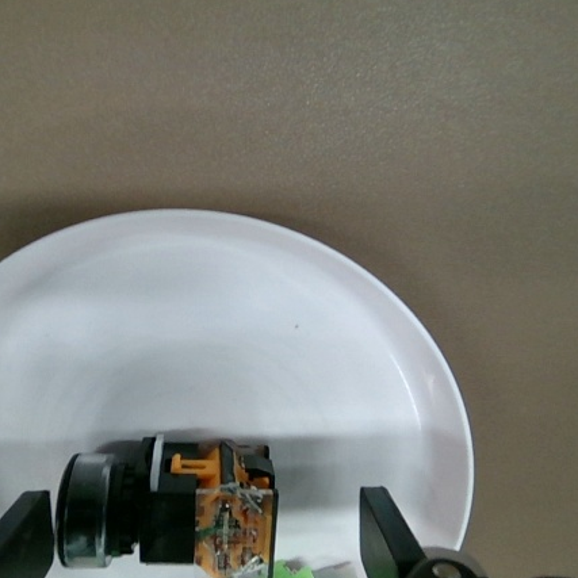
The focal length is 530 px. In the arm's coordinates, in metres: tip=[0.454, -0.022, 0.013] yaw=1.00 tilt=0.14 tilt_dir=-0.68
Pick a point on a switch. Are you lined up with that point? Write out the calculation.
Switch: pixel (167, 506)
Spot straight below the gripper: (205, 498)
Error right in the picture ≈ -0.010 m
Error up in the picture ≈ 0.004 m
Picture right, in the arm's axes = (cos(yaw), sin(yaw)) = (cos(1.00), sin(1.00)) = (0.540, 0.841)
Picture up, in the arm's axes = (-sin(yaw), cos(yaw)) = (-0.841, 0.540)
Move = error right × picture right + error up × picture up = -0.010 × (0.540, 0.841) + 0.004 × (-0.841, 0.540) = (-0.009, -0.006) m
New position = tip + move = (0.454, -0.022) + (-0.009, -0.006) = (0.445, -0.028) m
Length of the move = √((-0.009)² + (-0.006)²) = 0.011 m
Lined up (within 0.02 m)? 0.011 < 0.02, so yes
